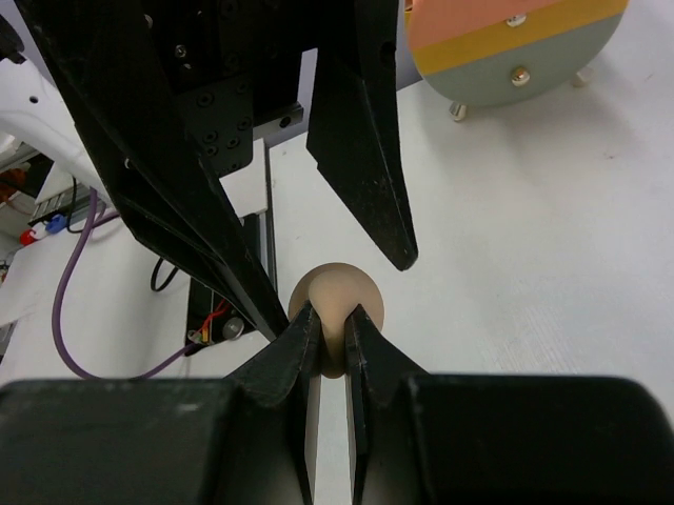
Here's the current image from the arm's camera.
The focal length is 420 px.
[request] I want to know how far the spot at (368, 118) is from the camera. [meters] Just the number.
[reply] 0.147
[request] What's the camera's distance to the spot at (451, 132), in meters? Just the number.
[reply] 0.565
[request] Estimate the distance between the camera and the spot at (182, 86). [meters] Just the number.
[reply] 0.131
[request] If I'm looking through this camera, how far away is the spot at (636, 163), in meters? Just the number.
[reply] 0.430
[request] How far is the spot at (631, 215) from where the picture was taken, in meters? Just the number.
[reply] 0.402
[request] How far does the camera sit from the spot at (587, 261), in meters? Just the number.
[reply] 0.394
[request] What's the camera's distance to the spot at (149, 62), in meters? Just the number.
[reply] 0.099
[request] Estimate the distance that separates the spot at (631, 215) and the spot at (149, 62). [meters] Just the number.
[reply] 0.453
